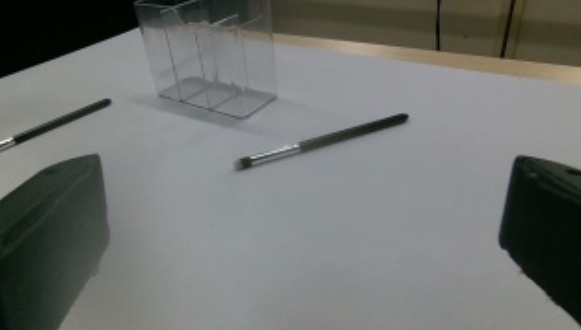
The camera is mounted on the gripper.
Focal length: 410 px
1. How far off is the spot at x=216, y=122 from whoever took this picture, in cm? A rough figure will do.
The spot at x=216, y=122 sits about 37 centimetres away.
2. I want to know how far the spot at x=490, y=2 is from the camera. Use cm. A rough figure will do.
134 centimetres.
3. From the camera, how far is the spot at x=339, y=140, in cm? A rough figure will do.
The depth is 33 centimetres.
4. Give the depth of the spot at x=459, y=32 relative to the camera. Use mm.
About 1438 millimetres from the camera.
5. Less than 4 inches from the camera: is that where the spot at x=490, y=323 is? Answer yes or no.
no
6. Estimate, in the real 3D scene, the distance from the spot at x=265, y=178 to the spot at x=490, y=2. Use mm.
Around 1361 millimetres, point to point.
